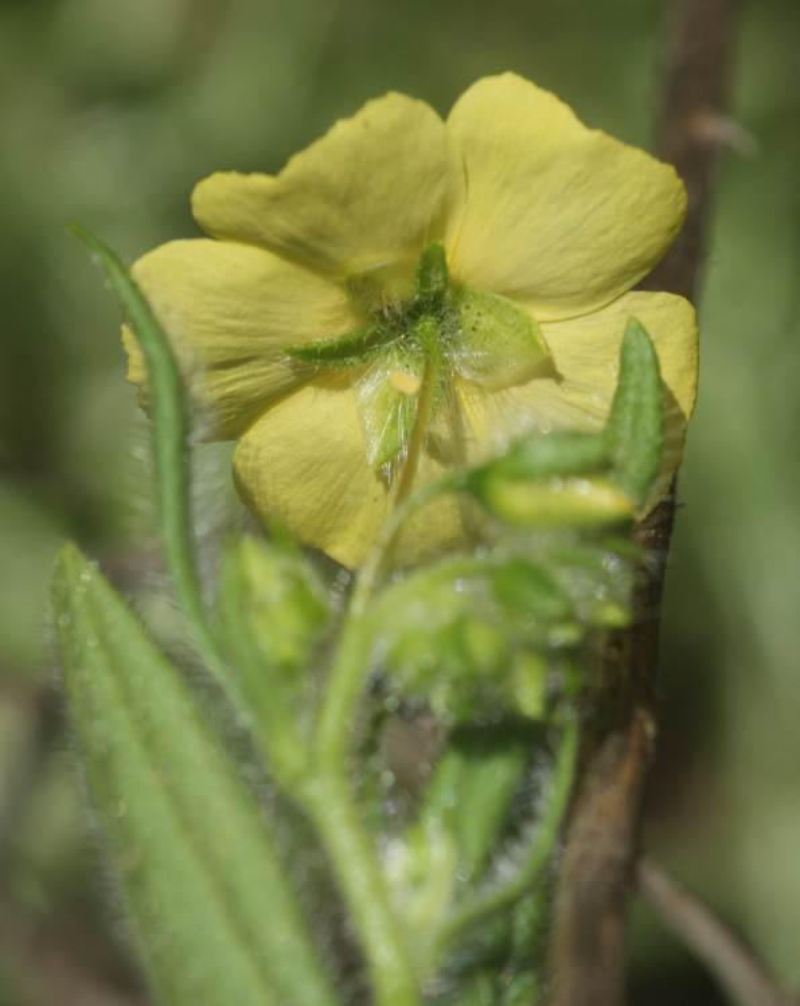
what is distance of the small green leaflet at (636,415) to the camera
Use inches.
3.0in from the camera.
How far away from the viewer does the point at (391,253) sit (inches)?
Maybe 3.5in.
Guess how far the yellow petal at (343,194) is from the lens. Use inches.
Somewhere near 3.3in.
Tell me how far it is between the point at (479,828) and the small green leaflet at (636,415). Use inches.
About 0.6in, straight-line.
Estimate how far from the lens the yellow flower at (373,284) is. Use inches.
Maybe 3.5in.
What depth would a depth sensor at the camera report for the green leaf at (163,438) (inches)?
I'd estimate 3.0in.
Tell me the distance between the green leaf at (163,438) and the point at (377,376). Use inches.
About 0.7in, straight-line.
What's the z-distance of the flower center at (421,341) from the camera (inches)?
I'd say 3.5in.
